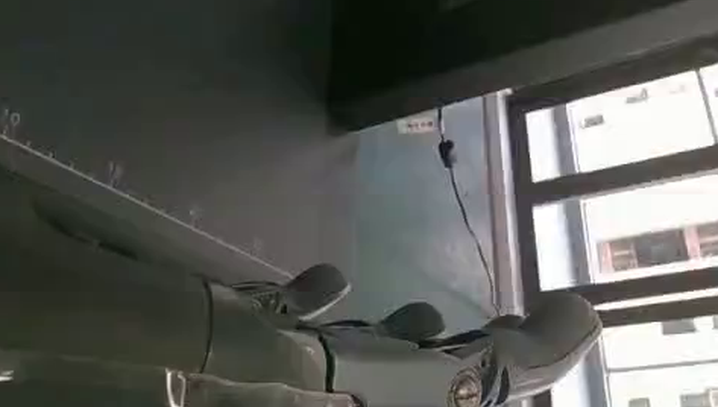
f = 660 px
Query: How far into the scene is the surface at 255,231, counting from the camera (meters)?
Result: I'd estimate 0.374 m.
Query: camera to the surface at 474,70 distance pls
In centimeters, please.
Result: It's 41.2 cm away.
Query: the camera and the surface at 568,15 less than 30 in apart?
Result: yes
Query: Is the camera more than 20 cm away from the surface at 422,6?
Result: yes
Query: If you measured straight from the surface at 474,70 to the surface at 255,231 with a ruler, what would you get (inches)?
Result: ~6.7 in
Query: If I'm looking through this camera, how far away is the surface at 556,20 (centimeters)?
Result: Close to 38.3 cm.
